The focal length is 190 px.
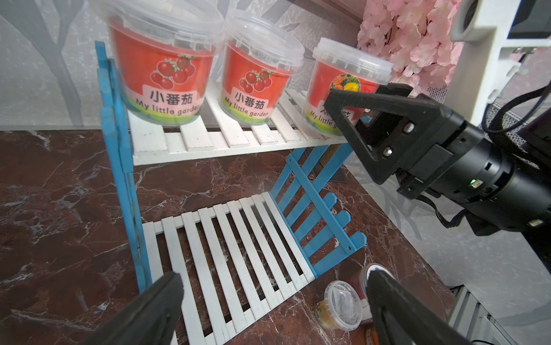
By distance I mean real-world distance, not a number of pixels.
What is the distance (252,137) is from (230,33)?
0.075 m

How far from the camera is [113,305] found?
0.272m

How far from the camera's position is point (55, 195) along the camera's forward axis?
12.93 inches

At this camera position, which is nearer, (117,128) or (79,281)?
(117,128)

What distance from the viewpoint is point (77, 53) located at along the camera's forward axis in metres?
0.369

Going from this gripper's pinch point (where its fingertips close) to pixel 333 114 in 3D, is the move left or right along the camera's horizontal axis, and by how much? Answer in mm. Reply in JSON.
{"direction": "right", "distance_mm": 49}

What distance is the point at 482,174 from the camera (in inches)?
6.08

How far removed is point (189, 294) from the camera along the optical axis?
0.297 meters

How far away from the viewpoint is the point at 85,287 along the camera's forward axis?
0.272 metres

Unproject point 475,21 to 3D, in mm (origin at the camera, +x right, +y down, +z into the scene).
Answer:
(139, -97, 133)

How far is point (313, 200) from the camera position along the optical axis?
1.215 ft

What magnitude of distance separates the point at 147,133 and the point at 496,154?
0.872ft

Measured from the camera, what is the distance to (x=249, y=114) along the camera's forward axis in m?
0.174

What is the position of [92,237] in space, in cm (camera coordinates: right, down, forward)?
(-29.4, 10.0, 31.1)

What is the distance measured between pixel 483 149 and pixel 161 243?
0.430 m

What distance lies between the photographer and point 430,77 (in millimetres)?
413

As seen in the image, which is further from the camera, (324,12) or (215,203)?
(324,12)

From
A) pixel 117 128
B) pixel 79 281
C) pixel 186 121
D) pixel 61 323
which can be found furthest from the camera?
pixel 79 281

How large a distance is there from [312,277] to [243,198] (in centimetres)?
21.5

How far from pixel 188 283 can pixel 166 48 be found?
31.5 centimetres

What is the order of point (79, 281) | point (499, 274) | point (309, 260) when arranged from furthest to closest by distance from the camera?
point (499, 274), point (309, 260), point (79, 281)

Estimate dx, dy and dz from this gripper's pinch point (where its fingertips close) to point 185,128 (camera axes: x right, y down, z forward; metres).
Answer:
(-0.067, -0.081, 0.051)

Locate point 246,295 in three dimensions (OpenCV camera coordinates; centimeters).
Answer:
(-4.7, 19.6, 32.7)

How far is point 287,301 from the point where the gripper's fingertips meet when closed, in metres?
0.321

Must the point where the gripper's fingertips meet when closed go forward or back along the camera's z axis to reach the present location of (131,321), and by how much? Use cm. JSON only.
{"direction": "back", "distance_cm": 3.1}

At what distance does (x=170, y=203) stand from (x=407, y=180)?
403 millimetres

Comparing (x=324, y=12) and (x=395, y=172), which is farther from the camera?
(x=324, y=12)
